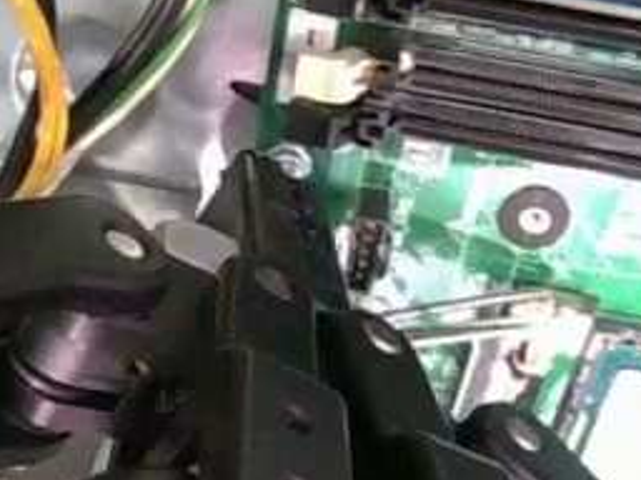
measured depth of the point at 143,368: 112 millimetres
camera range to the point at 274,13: 171 millimetres
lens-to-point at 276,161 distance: 162 millimetres
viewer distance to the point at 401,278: 185 millimetres
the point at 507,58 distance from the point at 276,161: 39 millimetres
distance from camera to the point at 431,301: 186 millimetres
